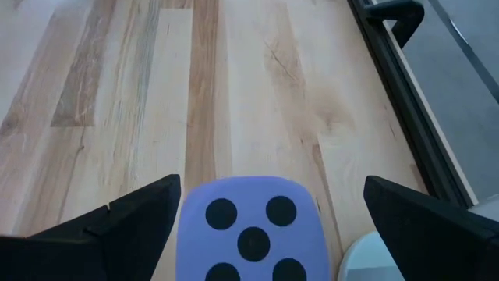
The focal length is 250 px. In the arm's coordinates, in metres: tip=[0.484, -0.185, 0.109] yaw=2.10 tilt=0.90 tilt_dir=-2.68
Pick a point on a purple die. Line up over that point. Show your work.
Purple die: pixel (250, 238)
Going straight down, the gripper lands at: (264, 208)
Error right in the image ≈ -0.008 m
Error up in the image ≈ -0.016 m
Image right, in the arm's axes = (cos(yaw), sin(yaw)) = (cos(2.10), sin(2.10)) = (-0.505, 0.863)
Image up, in the arm's axes = (-sin(yaw), cos(yaw)) = (-0.863, -0.505)
Move = error right × image right + error up × image up = -0.008 × (-0.505, 0.863) + (-0.016) × (-0.863, -0.505) = (0.018, 0.001) m
Goal = tip + move = (0.484, -0.185) + (0.018, 0.001) = (0.502, -0.184) m
Distance to move = √(0.018² + 0.001²) = 0.018 m
Lined up before moving (within 0.02 m)? 0.018 < 0.02, so yes
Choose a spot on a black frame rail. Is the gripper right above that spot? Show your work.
Black frame rail: pixel (369, 26)
Going straight down, the gripper lands at: (264, 208)
Error right in the image ≈ 0.153 m
Error up in the image ≈ 0.258 m
Image right, in the arm's axes = (cos(yaw), sin(yaw)) = (cos(2.10), sin(2.10)) = (-0.505, 0.863)
Image up, in the arm's axes = (-sin(yaw), cos(yaw)) = (-0.863, -0.505)
Move = error right × image right + error up × image up = 0.153 × (-0.505, 0.863) + 0.258 × (-0.863, -0.505) = (-0.300, 0.002) m
Goal = tip + move = (0.484, -0.185) + (-0.300, 0.002) = (0.184, -0.183) m
Distance to move = √((-0.300)² + 0.002²) = 0.300 m
Lined up (within 0.02 m)? 0.300 ≥ 0.02, so no
